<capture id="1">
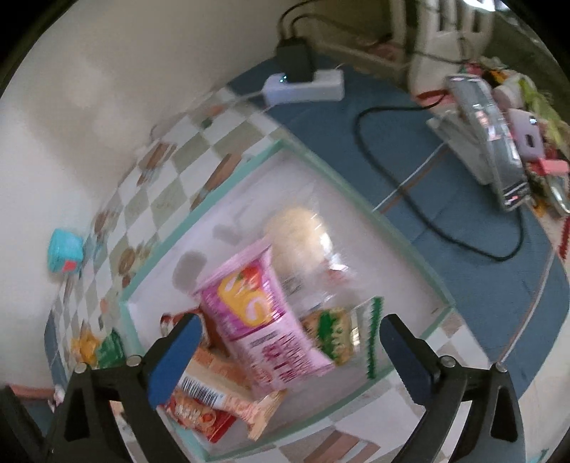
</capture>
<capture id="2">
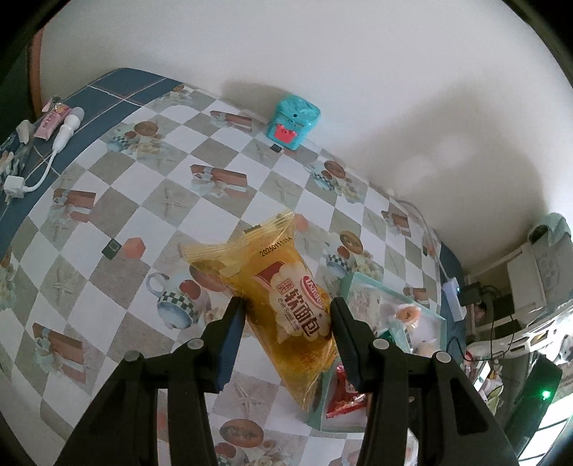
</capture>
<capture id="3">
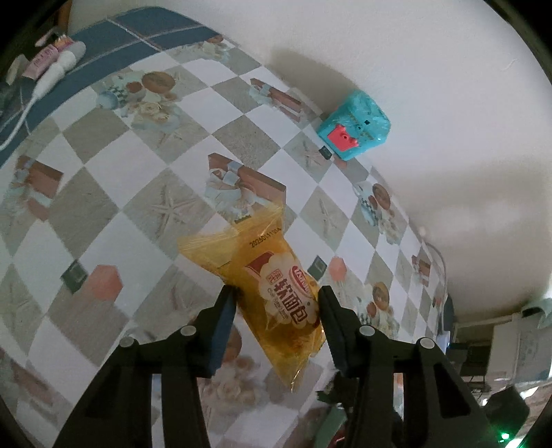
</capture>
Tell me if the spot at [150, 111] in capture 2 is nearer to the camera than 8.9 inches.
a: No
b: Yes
a
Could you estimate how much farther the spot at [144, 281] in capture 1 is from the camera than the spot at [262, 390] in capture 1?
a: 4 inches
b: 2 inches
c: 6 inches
a
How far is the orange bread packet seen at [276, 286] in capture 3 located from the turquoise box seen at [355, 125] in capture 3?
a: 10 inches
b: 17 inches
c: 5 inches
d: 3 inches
a
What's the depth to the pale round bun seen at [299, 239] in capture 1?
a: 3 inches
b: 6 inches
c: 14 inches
b
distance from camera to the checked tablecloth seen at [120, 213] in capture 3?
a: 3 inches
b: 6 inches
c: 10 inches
b
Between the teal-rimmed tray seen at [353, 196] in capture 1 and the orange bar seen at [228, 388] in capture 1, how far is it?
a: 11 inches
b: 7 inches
b
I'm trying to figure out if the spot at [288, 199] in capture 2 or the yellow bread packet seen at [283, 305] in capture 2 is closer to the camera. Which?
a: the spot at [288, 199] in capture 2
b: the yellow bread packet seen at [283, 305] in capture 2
b
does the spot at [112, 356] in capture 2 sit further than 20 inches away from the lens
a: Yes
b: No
b
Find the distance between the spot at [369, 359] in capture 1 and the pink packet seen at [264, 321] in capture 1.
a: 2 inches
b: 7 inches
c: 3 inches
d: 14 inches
c
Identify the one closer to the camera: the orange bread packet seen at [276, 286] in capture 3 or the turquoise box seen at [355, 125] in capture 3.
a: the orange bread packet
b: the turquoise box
a
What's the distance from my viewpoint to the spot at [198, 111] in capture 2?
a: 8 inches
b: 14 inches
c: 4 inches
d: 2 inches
b
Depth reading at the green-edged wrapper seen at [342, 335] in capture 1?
6 inches
